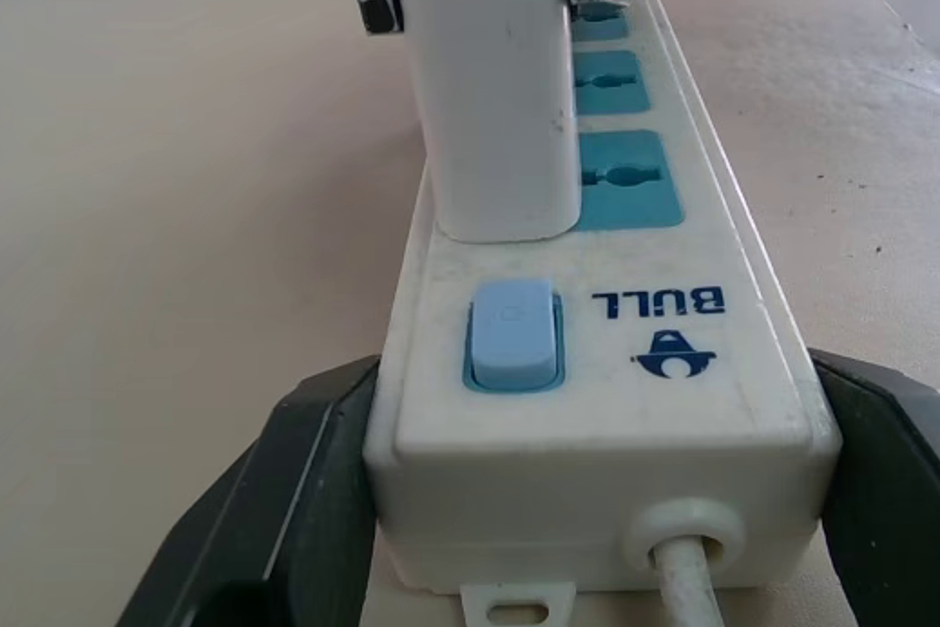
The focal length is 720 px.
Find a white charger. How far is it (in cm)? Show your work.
Pixel: (486, 57)
Edges: (411, 67), (570, 58)
Size in pixels = sqrt((570 - 411)^2 + (67 - 58)^2) = 159 px
Physical size: about 2.2 cm
Depth = focal length * physical size / size in pixels = 720 * 2.2 / 159 = 10.0 cm
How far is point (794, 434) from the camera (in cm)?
8.2
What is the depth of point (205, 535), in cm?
6.4
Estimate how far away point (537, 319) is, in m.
0.09
